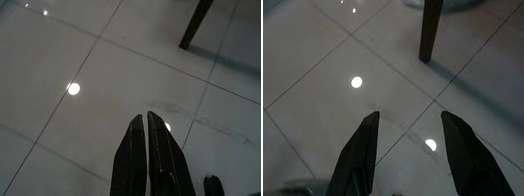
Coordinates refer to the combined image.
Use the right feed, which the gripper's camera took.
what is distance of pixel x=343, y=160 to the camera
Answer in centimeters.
Depth: 7.2 cm.
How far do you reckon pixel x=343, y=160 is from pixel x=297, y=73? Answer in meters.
0.932 m or so.
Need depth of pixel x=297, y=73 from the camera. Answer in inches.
It's 33.9 in away.
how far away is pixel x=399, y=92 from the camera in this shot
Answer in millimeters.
That's 779 mm.
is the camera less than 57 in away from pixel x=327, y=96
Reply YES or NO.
YES
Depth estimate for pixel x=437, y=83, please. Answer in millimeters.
The camera is 788 mm from pixel x=437, y=83.
